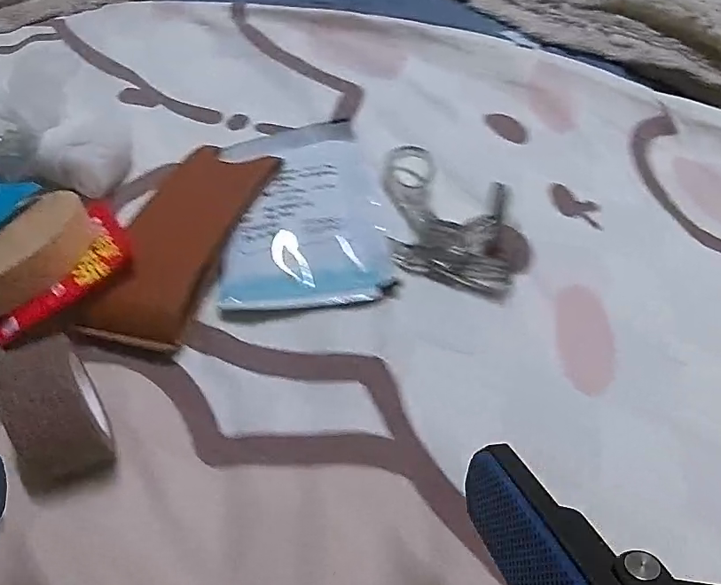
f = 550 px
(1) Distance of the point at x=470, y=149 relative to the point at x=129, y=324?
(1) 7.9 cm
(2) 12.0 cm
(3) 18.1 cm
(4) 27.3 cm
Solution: 3
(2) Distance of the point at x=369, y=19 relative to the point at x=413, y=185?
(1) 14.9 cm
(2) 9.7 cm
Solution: 1
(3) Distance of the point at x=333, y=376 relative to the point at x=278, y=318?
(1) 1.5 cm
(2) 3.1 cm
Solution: 2
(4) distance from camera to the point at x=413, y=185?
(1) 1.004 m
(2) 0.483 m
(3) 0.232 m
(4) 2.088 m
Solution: 3
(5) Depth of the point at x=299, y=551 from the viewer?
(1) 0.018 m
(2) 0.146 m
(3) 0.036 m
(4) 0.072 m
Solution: 2
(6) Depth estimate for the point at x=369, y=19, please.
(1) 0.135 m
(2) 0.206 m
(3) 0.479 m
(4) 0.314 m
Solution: 4
